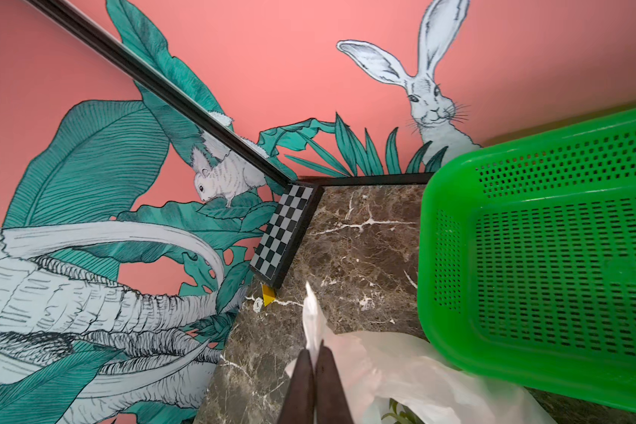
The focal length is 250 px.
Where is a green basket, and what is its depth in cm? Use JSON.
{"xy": [546, 279], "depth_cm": 32.6}
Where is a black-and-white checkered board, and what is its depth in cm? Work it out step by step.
Location: (280, 241)
Edges: (263, 277), (306, 185)
Apparent size = √((306 - 263)² + (277 - 185)²) = 102 px
Real size ≈ 26.4 cm
Depth = focal length × real size / apparent size = 250 × 26.4 / 102 = 64.7 cm
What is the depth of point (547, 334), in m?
0.307
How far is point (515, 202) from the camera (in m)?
0.383
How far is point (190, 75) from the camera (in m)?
0.567
